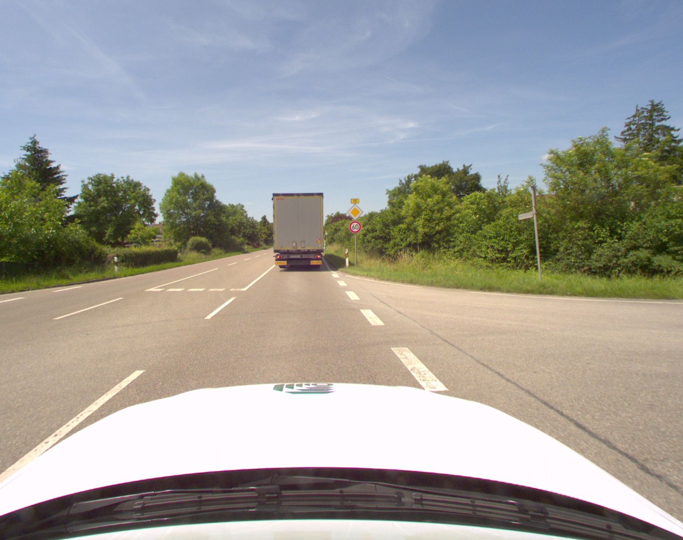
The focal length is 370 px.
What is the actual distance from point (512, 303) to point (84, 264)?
20212 mm

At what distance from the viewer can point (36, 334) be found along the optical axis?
19.4 feet

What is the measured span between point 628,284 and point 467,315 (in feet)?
17.3

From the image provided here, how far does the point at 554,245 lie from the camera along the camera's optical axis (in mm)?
16774

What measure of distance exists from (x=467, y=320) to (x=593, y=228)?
10440 mm

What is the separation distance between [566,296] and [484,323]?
4.03 meters

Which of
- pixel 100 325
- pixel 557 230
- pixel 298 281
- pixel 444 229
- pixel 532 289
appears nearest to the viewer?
pixel 100 325

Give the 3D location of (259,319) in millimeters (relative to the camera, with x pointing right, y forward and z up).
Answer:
(-1671, 7236, -962)

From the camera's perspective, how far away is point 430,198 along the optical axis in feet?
72.3

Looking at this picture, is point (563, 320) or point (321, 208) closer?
point (563, 320)

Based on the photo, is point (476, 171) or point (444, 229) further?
point (476, 171)

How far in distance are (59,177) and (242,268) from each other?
35.5 metres

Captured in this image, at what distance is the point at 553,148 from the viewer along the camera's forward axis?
15.6 meters

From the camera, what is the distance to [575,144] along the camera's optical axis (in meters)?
15.1

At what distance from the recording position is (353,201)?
60.2 ft

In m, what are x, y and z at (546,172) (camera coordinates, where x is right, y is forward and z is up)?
(8.28, 16.07, 4.00)

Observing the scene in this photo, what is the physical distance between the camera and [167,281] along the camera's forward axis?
14.4m

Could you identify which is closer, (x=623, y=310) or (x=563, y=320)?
(x=563, y=320)

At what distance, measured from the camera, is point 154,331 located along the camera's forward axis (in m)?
6.19

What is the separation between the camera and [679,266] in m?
11.8

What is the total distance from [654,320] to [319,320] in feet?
19.0

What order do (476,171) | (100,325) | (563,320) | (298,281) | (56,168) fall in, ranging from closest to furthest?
1. (100,325)
2. (563,320)
3. (298,281)
4. (56,168)
5. (476,171)

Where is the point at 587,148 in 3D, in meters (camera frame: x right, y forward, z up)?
(9.11, 14.81, 4.56)
